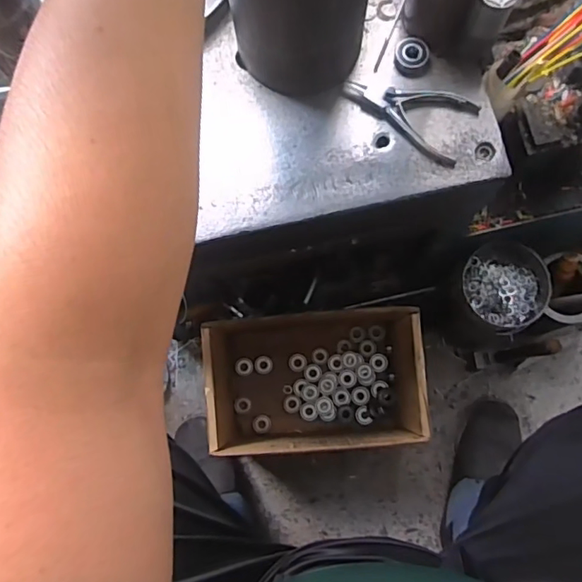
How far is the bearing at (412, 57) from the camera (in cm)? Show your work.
Edge pixels: (412, 37), (412, 77)
True size parallel to the image plane ≈ 4.2 cm
Size in pixels = 77 − 37 = 40 px
Focal length ≈ 510 px
Distance from the camera = focal length × true size / size in pixels = 510 × 4.2 / 40 = 53.5 cm
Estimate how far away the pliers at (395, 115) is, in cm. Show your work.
Edge pixels: (342, 90), (480, 110)
True size parallel to the image plane ≈ 14.2 cm
Size in pixels = √((480 − 342)² + (110 − 90)²) = 139 px
Distance from the camera = focal length × true size / size in pixels = 510 × 14.2 / 139 = 52.1 cm
